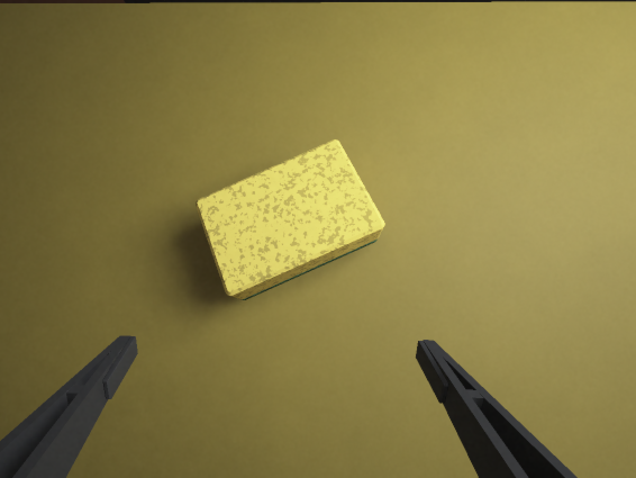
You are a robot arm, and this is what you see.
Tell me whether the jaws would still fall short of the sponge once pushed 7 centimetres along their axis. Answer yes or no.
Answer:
yes
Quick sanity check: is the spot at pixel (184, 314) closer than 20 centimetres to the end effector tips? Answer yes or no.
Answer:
yes
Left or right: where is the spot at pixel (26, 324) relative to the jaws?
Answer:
left
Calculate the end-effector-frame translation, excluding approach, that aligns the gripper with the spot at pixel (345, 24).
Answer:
right 6 centimetres; up 14 centimetres
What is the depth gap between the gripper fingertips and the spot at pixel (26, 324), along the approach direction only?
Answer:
12 centimetres
